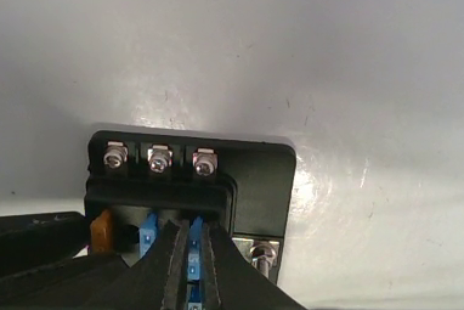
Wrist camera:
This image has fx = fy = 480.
Distance of the blue fuse seen at (146,229) from the gripper fingertips? Measure in centimetres.
Answer:
1.3
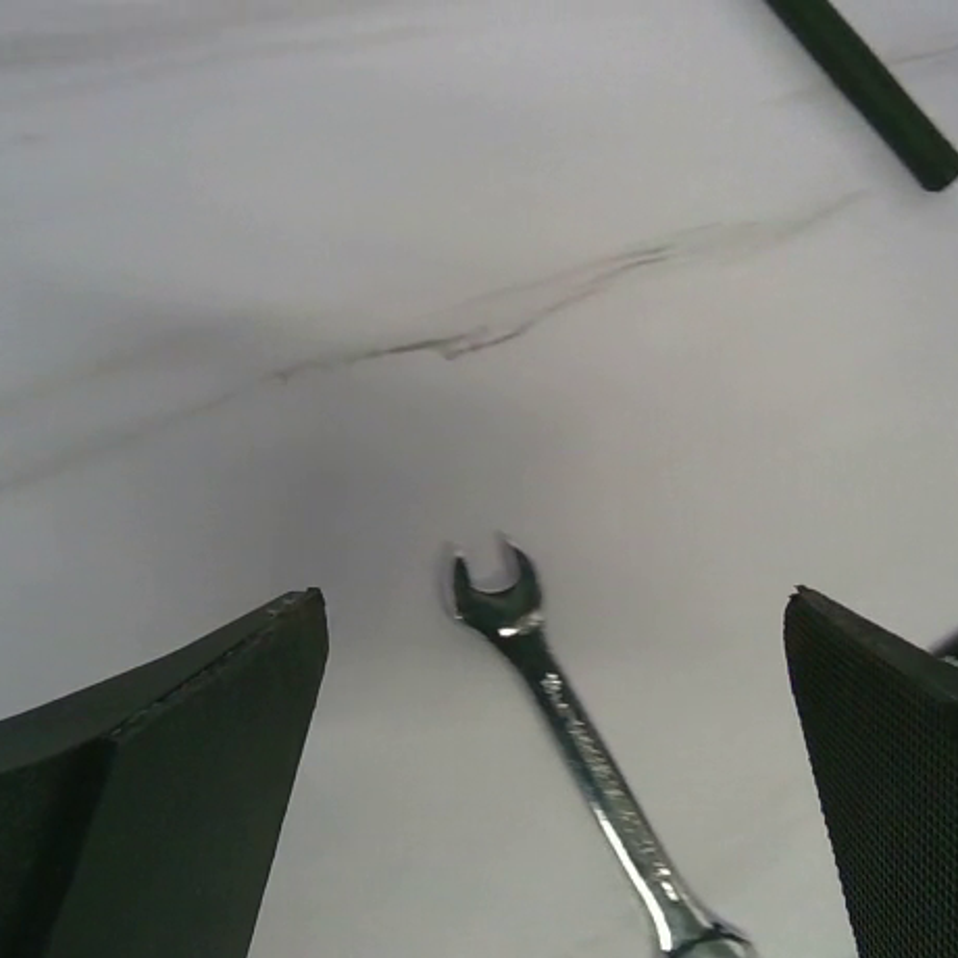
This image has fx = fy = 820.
Distance of the wrench from the gripper fingertips? Measure in centimetres.
Answer:
14.3
